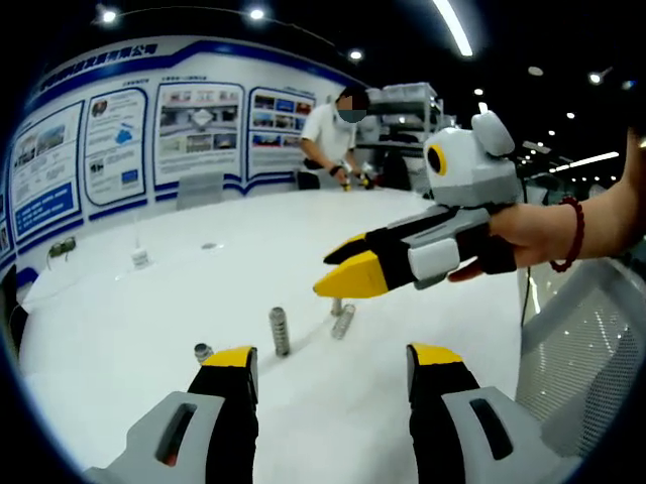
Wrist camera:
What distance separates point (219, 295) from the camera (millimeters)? 282 millimeters
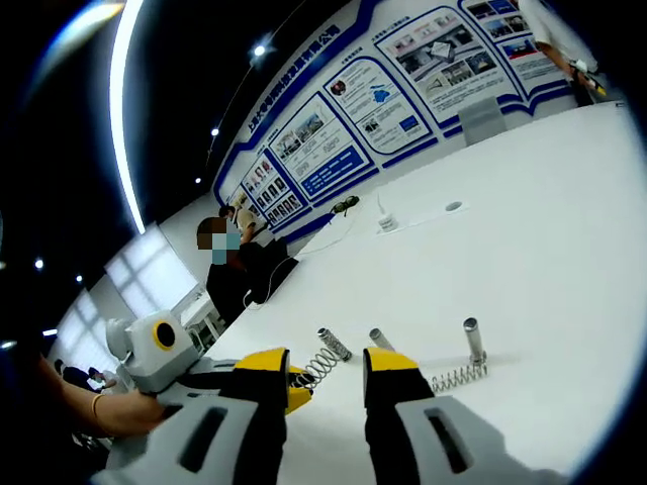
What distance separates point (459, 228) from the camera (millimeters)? 327 millimeters
